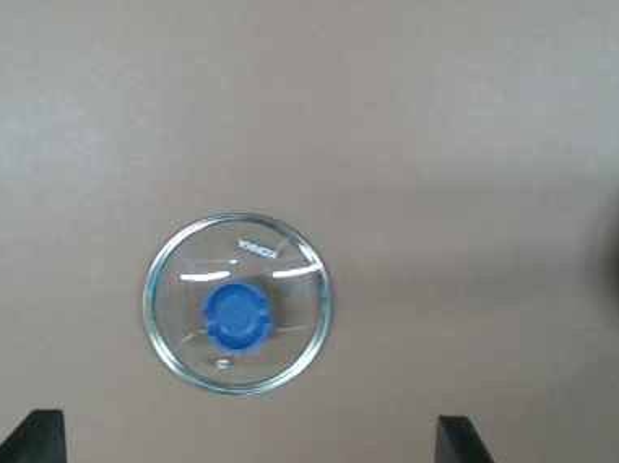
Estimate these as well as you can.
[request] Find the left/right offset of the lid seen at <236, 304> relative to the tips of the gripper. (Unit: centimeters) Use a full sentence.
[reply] Centering the tool tip on the lid seen at <236, 304> calls for a sideways translation of 3.7 centimetres to the left.
